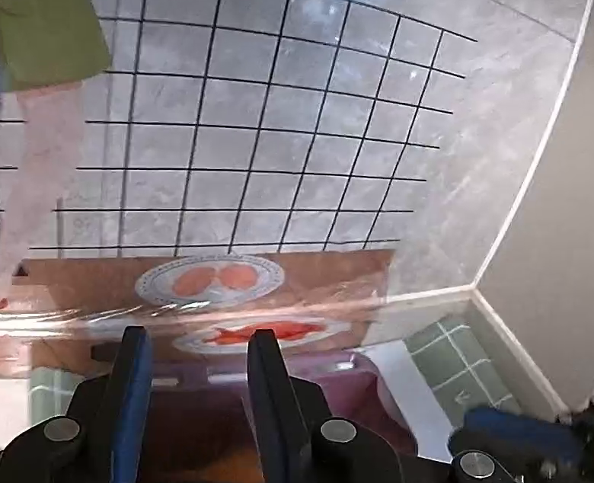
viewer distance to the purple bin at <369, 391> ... 12.0 inches
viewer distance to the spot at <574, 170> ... 15.5 inches
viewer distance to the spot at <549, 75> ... 14.7 inches
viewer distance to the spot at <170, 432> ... 9.6 inches
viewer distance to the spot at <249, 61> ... 10.2 inches
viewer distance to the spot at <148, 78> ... 9.4 inches
